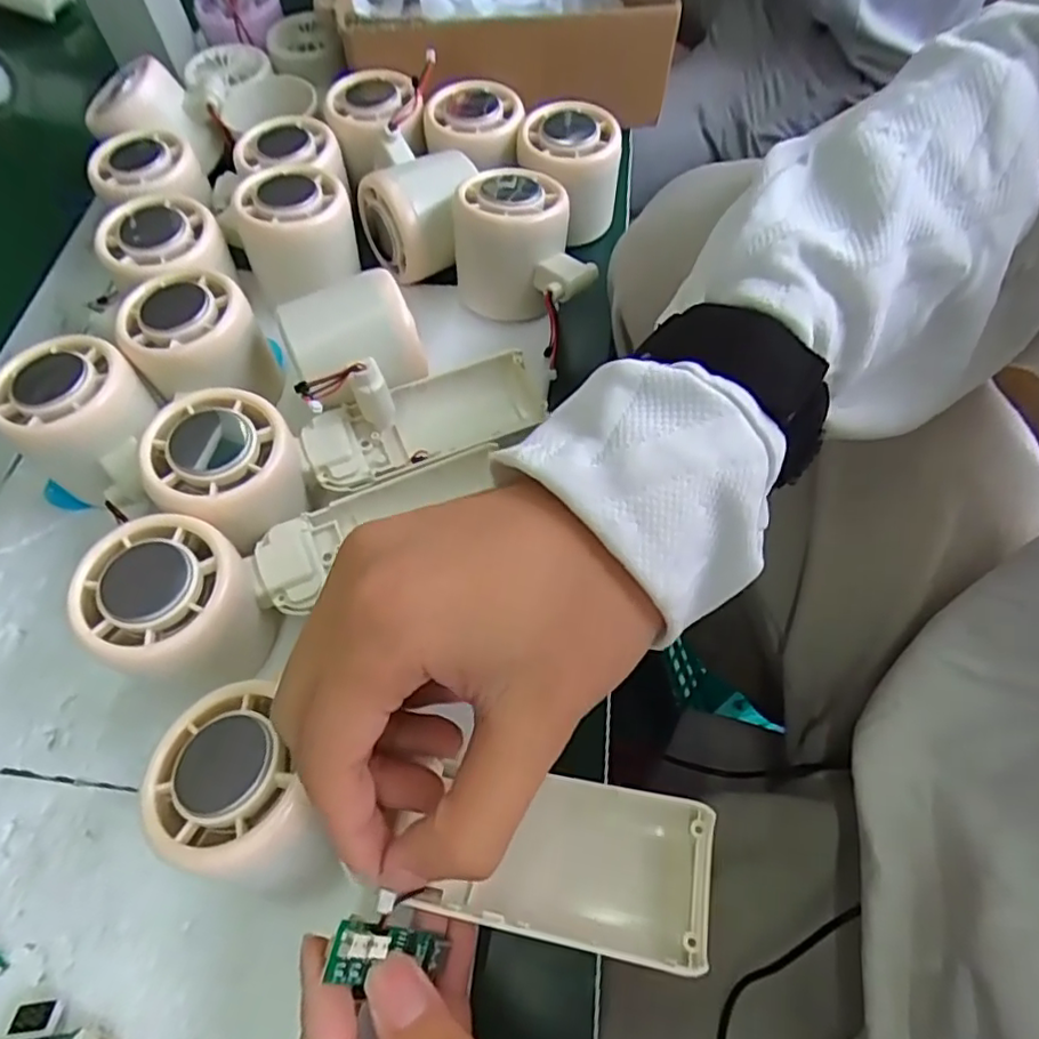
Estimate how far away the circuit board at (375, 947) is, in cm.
18.5
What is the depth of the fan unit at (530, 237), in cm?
33.8
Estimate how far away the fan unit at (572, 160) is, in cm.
38.1
